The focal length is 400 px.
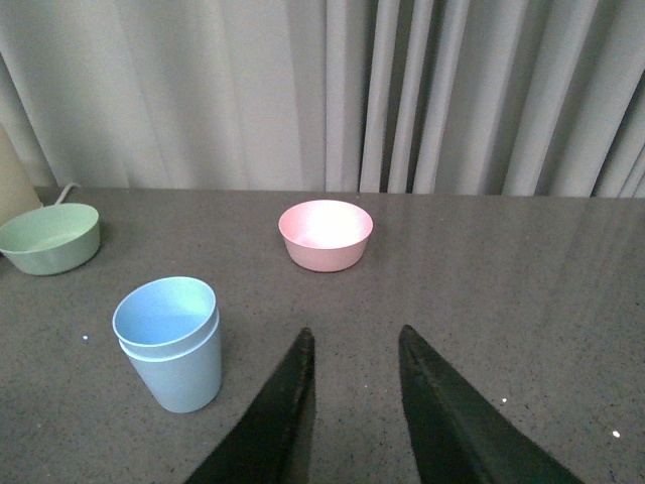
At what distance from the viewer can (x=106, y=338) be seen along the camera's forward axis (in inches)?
16.28

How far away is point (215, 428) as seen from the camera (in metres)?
0.33

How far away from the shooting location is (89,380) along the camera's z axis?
0.37 metres

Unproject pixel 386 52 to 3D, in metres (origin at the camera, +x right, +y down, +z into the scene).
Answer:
(0.087, -0.266, 0.548)

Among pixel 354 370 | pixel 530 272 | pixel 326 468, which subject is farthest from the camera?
pixel 530 272

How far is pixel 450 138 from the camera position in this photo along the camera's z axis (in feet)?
2.11

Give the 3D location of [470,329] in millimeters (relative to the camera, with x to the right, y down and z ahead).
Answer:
(156, 87, 424)

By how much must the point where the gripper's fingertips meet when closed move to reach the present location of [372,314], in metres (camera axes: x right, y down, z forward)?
(0.047, 0.052, 0.344)

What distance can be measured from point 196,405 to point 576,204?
0.66 metres

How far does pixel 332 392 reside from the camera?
35.7 cm

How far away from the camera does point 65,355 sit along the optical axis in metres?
0.39

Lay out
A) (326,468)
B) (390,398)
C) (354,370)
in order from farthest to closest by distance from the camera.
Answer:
1. (354,370)
2. (390,398)
3. (326,468)

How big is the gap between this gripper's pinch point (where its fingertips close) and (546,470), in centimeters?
5.0

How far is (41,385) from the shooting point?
0.36m

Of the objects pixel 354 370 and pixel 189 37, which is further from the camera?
pixel 189 37

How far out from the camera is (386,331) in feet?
1.38

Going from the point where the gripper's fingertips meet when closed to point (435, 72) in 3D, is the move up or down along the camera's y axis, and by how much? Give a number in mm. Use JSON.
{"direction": "up", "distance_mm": 272}

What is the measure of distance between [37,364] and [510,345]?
467mm

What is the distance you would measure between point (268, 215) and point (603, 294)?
0.46 metres

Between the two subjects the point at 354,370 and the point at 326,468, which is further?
the point at 354,370

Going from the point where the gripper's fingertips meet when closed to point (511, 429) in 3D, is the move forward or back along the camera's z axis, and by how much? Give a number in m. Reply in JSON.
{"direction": "back", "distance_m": 0.035}

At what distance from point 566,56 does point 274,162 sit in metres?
0.46

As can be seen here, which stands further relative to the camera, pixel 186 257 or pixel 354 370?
pixel 186 257

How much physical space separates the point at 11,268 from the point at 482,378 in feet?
1.90

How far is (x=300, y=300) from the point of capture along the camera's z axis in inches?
18.24

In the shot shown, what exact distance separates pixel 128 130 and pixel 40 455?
1.707ft

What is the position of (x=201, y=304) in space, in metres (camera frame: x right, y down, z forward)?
(-0.106, 0.050, 0.350)
